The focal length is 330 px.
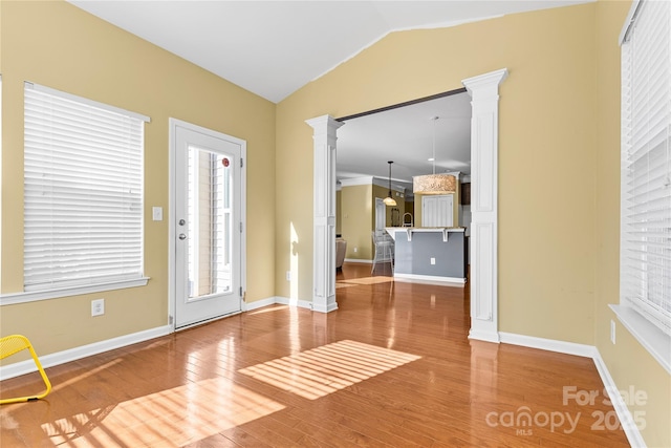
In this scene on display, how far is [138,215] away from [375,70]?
9.45 feet

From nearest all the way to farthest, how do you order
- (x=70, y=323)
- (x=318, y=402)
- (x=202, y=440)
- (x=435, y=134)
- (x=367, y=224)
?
(x=202, y=440) < (x=318, y=402) < (x=70, y=323) < (x=435, y=134) < (x=367, y=224)

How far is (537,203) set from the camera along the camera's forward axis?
283 cm

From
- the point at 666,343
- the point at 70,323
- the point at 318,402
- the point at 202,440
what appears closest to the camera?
the point at 666,343

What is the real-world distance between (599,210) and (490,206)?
2.55 feet

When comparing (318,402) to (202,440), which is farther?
(318,402)

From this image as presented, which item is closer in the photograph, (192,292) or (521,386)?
(521,386)

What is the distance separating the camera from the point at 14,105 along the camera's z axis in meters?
2.29

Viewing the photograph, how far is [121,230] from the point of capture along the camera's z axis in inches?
114

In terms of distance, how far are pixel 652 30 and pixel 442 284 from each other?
198 inches

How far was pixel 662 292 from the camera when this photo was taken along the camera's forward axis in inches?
57.6

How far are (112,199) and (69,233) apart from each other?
41 cm

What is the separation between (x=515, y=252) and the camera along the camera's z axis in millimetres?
2924

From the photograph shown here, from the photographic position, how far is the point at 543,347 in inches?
109

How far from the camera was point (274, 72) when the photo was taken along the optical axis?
3924 mm

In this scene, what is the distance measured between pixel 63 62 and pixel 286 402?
297cm

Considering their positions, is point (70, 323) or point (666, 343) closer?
point (666, 343)

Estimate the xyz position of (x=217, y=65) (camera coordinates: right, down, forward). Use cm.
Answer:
(-129, -173, 362)

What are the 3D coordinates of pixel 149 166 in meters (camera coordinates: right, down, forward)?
(-1.73, -0.54, 3.09)

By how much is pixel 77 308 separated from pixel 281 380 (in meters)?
1.75

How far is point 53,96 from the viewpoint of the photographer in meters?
2.50

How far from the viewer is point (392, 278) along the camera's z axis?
22.5ft

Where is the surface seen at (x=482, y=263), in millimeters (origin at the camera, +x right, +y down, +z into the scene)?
(1349, 365, 3037)
